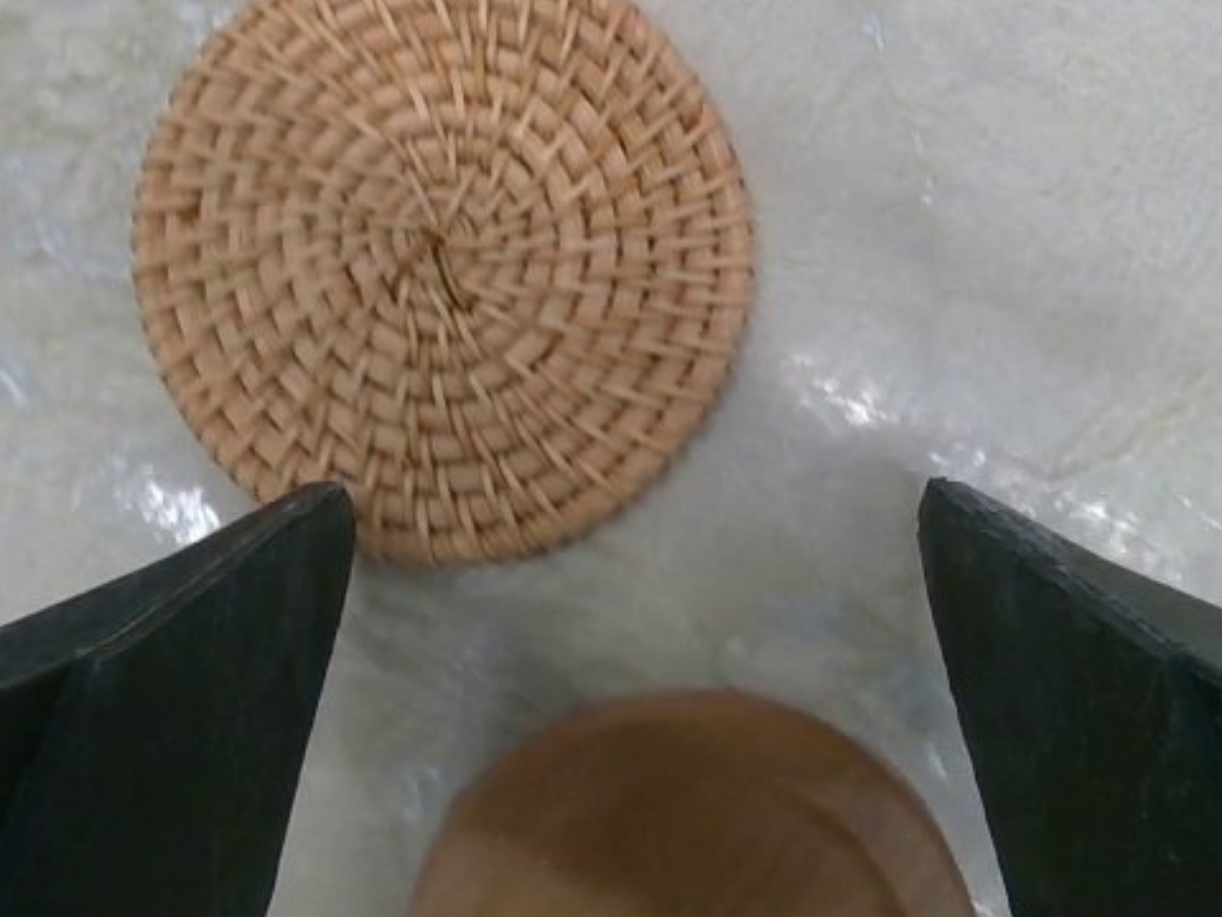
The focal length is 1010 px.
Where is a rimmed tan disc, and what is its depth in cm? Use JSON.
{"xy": [681, 834], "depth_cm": 15.2}
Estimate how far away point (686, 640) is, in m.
0.16
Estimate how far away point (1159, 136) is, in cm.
15.6
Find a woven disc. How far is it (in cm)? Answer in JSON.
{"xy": [444, 222], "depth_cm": 15.4}
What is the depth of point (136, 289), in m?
0.16
